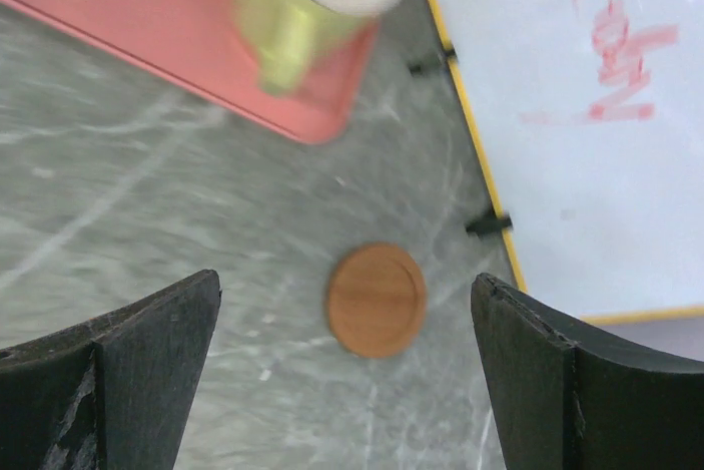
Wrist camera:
[INFO] side offset from the jaws to the pink tray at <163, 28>: left 0.124 m
[INFO] side offset from the jaws to the orange coaster at <379, 290>: right 0.019 m
[INFO] side offset from the jaws to the yellow bin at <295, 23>: left 0.028 m
[INFO] estimated depth of the yellow bin: 0.219 m
